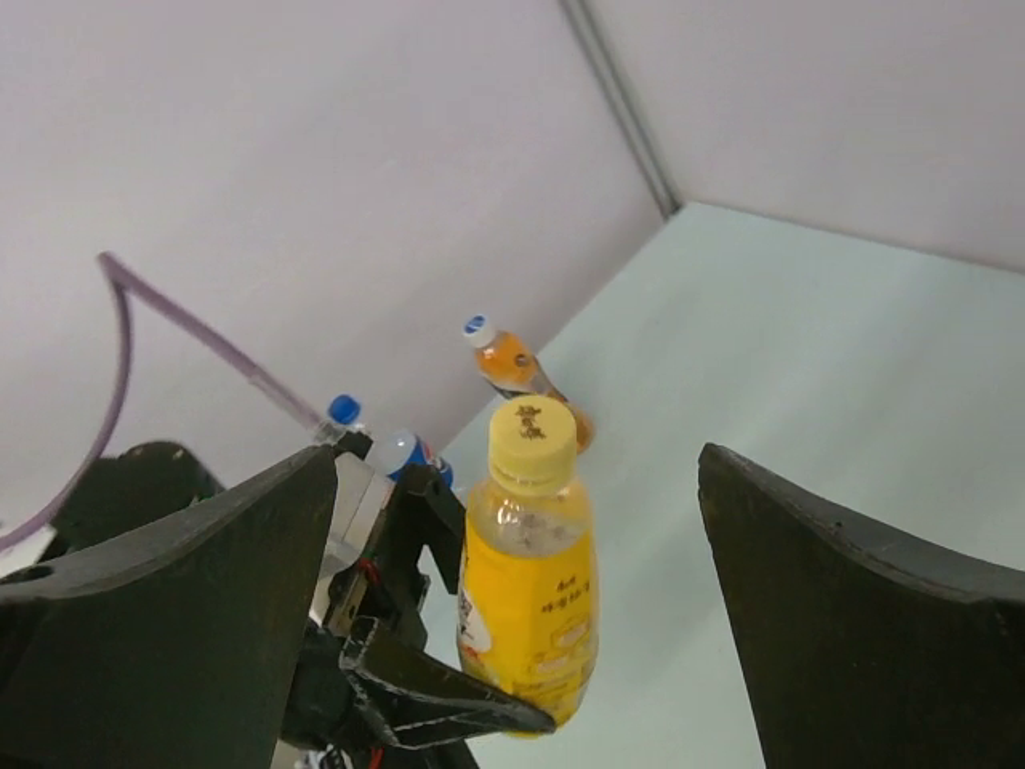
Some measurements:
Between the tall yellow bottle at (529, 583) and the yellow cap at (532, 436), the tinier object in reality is the yellow cap.
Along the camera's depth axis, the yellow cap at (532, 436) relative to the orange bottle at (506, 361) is closer.
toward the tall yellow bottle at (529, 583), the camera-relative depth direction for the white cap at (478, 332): closer
